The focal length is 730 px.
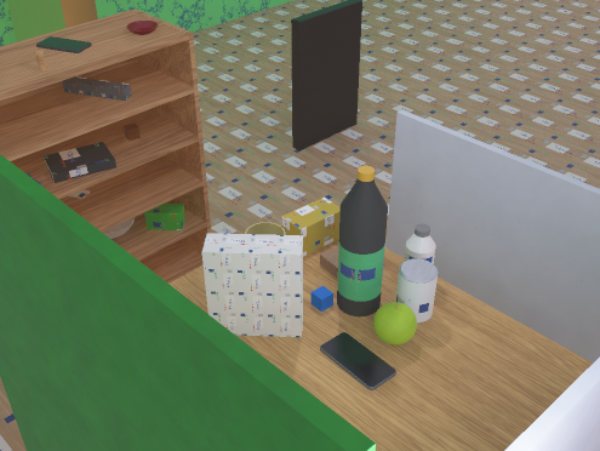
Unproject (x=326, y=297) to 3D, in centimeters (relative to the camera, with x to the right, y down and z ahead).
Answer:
(5.3, 14.4, 145.5)

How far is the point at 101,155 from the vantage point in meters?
2.301

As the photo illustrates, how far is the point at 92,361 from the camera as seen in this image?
87.2cm

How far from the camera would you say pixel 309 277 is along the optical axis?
1.559m

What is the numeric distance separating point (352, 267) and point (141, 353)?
2.312 feet

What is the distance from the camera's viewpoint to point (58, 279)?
83.6cm

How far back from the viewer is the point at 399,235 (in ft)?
6.820

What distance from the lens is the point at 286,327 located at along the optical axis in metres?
1.391

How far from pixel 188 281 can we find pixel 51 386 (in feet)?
1.649

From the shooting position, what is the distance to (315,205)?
5.414 ft

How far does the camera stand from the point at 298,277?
1319 millimetres

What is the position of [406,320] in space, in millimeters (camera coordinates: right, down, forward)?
(197, 176, 1347)

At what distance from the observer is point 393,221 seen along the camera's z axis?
207.3 centimetres

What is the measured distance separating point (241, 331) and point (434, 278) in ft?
1.252

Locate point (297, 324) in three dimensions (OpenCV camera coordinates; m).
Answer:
(-0.004, 0.188, 1.385)

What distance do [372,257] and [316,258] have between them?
257 millimetres

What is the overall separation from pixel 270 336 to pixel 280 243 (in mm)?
203
